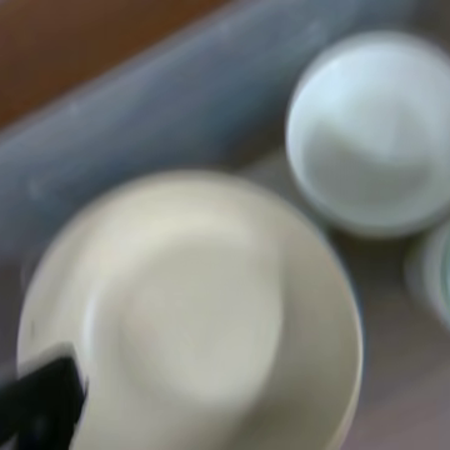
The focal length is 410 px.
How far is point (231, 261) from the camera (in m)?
0.29
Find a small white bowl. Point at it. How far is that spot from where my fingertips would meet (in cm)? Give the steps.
Where the fingertips would meet: pixel (276, 369), depth ≈ 9.5 cm
Small white bowl: pixel (385, 125), depth ≈ 29.2 cm
Forward = object depth - fingertip depth = 29.2 - 9.5 = 19.7 cm
Right of the fingertips ≈ 7.7 cm
Down from the fingertips ≈ -10.6 cm
Total distance = √(forward² + right² + down²) = √(19.7² + 7.7² + (-10.6)²) = 23.7 cm
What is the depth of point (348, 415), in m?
0.23
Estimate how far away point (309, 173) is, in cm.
28.2
